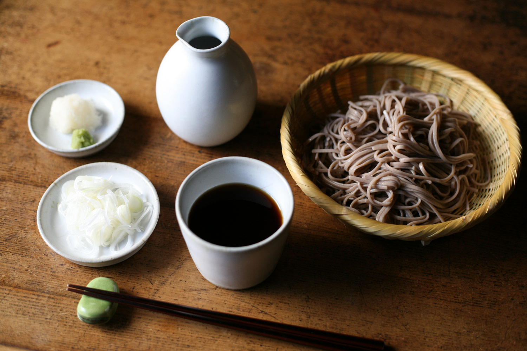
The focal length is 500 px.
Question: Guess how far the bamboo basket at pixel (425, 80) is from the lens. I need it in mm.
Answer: 468 millimeters.

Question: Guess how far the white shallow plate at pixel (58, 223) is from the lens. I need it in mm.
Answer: 391 millimeters.

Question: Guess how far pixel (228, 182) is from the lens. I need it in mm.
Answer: 385 millimeters.

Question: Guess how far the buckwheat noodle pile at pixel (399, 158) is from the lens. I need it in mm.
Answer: 405 millimeters.

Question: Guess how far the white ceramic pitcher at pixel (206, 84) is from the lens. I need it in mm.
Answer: 389 millimeters.

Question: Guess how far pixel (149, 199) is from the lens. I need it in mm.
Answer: 402 millimeters.

